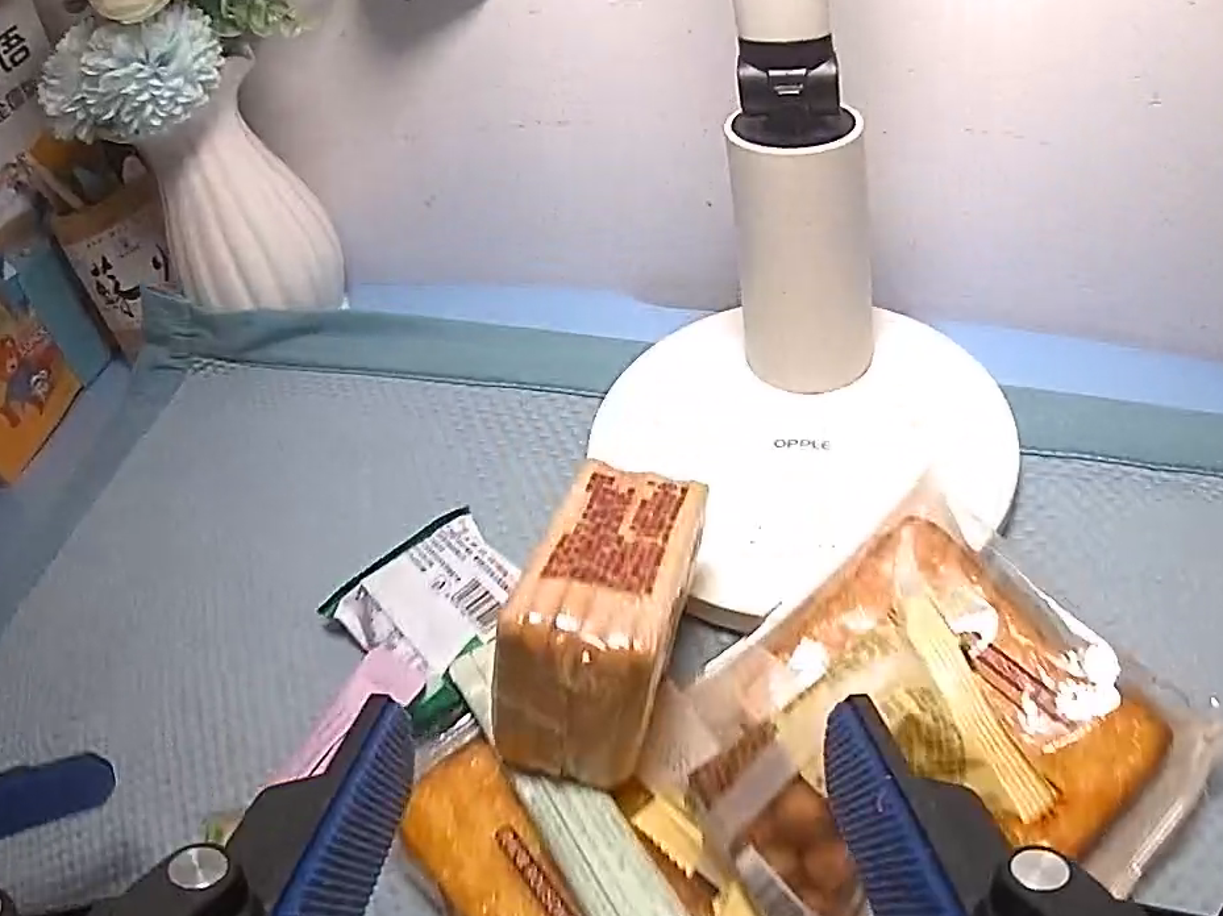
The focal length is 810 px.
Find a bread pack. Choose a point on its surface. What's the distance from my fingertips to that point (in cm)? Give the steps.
Where the fingertips would meet: at (622, 731), depth: about 12.9 cm
Bread pack: at (594, 645), depth: about 17.0 cm
Ahead = object depth - fingertip depth = 17.0 - 12.9 = 4.1 cm
Right of the fingertips: about -0.6 cm
Down from the fingertips: about -0.7 cm
Total distance = sqrt(ahead^2 + right^2 + down^2) = sqrt(4.1^2 + (-0.6)^2 + (-0.7)^2) = 4.2 cm
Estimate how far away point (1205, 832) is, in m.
0.174
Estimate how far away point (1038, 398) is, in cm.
28.9
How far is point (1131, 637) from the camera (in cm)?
21.9
